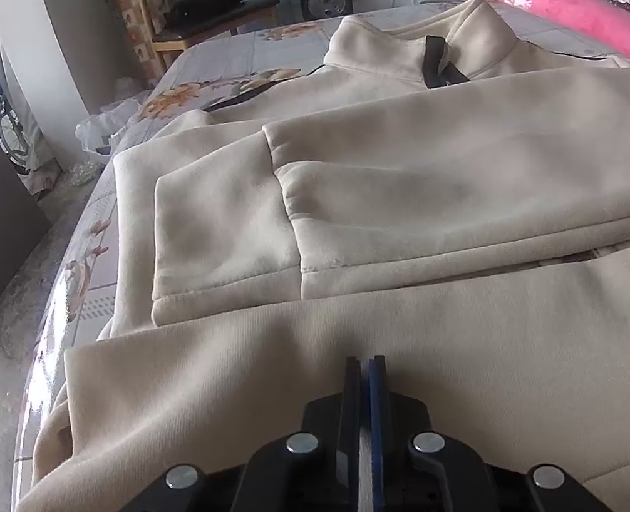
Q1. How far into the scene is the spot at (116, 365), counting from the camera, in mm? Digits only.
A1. 132

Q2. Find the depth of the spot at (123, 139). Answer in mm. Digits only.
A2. 351

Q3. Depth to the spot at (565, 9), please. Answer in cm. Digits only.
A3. 44.2

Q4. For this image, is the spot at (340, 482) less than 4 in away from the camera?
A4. yep

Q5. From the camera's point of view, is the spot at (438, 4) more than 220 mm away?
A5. yep

